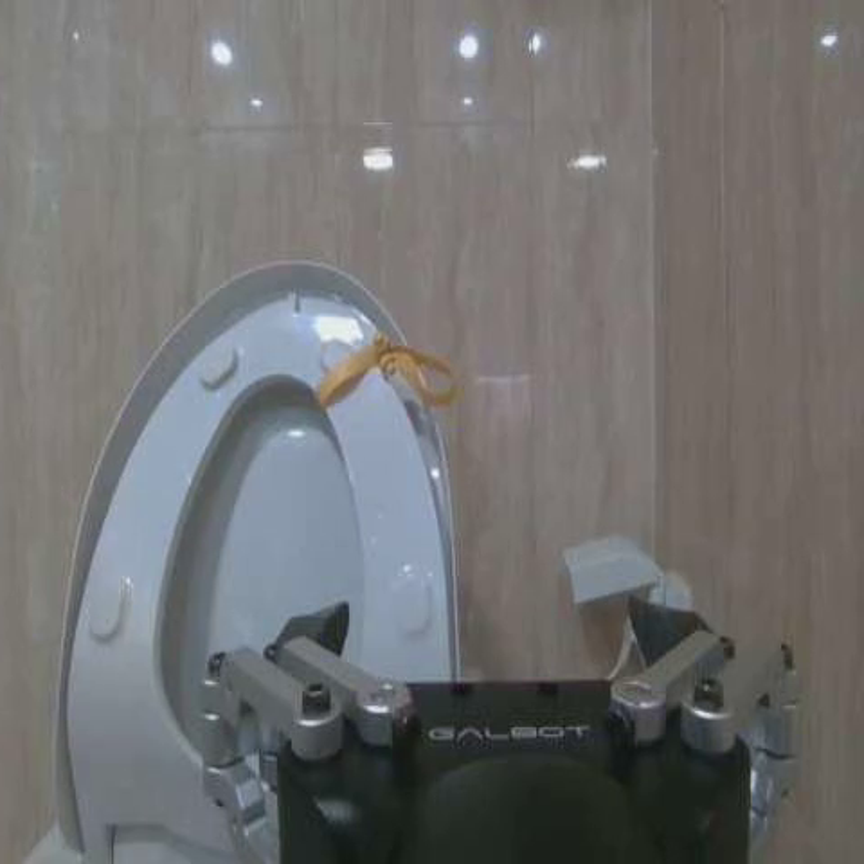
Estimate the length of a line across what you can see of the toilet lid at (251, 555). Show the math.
Actual size ≈ 38.7 cm
Edge pixels: (74, 555), (450, 555)
Size in pixels = 450 − 74 = 376 px
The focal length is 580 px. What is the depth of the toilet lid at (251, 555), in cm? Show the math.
Depth = focal length × actual size / size in pixels = 580 × 38.7 / 376 = 59.7 cm
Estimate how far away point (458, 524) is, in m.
0.904
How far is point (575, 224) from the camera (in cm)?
90.8
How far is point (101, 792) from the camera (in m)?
0.555
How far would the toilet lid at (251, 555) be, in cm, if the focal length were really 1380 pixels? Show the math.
Depth = focal length × actual size / size in pixels = 1380 × 38.7 / 376 = 142.0 cm
